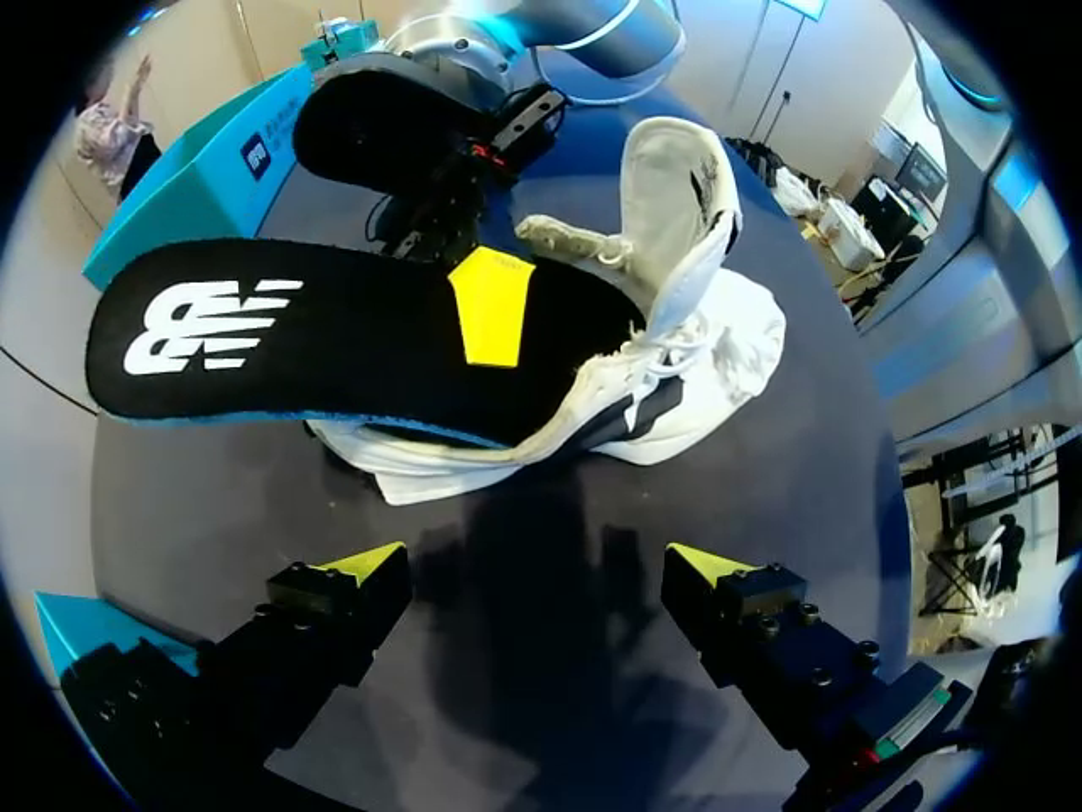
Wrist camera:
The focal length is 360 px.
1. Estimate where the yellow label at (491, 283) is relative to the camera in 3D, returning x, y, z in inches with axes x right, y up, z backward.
(-0.6, 1.7, -4.5)
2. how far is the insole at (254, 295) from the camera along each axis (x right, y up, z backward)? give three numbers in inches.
(-3.1, 1.3, -2.8)
